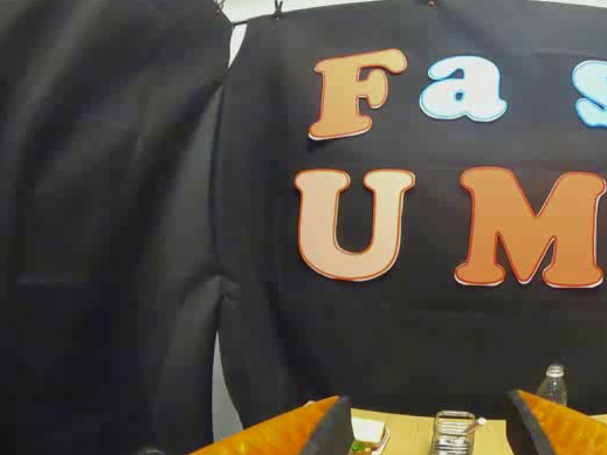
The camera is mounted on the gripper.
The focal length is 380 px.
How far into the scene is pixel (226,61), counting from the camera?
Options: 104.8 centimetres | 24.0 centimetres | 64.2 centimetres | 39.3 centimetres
104.8 centimetres
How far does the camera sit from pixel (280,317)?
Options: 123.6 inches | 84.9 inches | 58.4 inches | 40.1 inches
40.1 inches
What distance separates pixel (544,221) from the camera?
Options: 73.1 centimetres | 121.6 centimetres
73.1 centimetres
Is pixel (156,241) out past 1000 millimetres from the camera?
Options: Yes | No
No
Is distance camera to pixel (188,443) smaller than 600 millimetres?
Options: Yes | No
No
